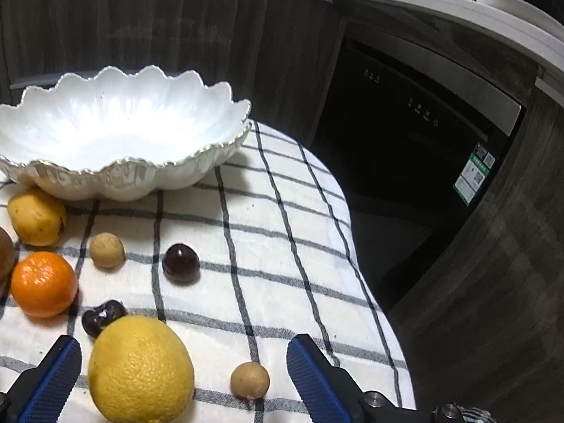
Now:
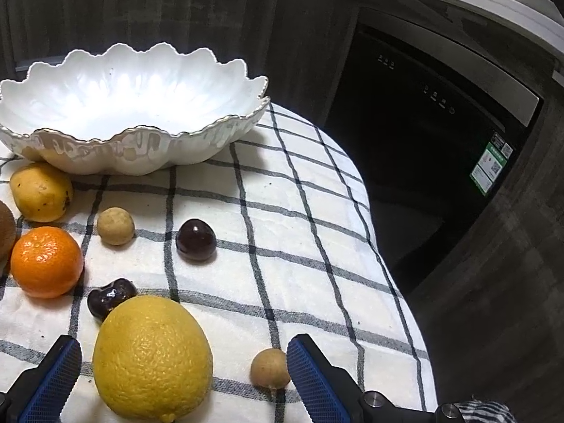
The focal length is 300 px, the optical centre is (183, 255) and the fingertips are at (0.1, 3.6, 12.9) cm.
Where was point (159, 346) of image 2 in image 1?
[145, 360]
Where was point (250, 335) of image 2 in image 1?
[230, 349]
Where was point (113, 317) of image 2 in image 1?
[105, 335]
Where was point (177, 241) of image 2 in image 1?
[164, 264]
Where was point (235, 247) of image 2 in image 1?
[218, 268]
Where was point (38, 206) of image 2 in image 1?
[34, 231]
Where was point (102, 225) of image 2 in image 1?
[94, 249]
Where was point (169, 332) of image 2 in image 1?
[154, 349]
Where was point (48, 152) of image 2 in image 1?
[42, 180]
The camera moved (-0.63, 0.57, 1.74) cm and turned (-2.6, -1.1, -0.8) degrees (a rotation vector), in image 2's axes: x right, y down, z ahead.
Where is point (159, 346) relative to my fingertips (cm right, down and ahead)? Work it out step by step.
In image 1: (145, 360)
Lens distortion: too large to triangulate
Depth: about 11.4 cm
Right of the camera = (x - centre x) * depth / focal length = (159 - 183) * 11.4 / 300 = -0.9 cm
Down from the camera = (y - centre y) * depth / focal length = (346 - 255) * 11.4 / 300 = 3.5 cm
Offset = (right, down, depth) - fingertips = (-0.9, 3.5, 11.4) - (0.1, 3.6, 12.9) = (-1.0, -0.1, -1.5) cm
Would closing now pinch that exact spot? yes
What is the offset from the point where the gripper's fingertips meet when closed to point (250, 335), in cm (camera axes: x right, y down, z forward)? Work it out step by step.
In image 1: (230, 349)
Lens distortion: small
Corrected for the turn = (230, 349) rotated by (2.6, 1.1, 0.8) degrees = (234, 335)
Disparity in x = 234 - 250 = -16 px
Pixels from centre = 234 - 183 = 51 px
Depth = (focal length * move right - pixels from centre * move ahead) / disparity = (300 * (-0.63) - 51 * 1.74) / (-16) = (-189 - 88.74) / (-16) = -277.74 / (-16) = 17.4 cm
Right of the camera: about 4.0 cm
Down from the camera: about 4.8 cm
Offset = (right, down, depth) - fingertips = (4.0, 4.8, 17.4) - (0.1, 3.6, 12.9) = (3.9, 1.2, 4.5) cm
Would closing now pinch that exact spot? no
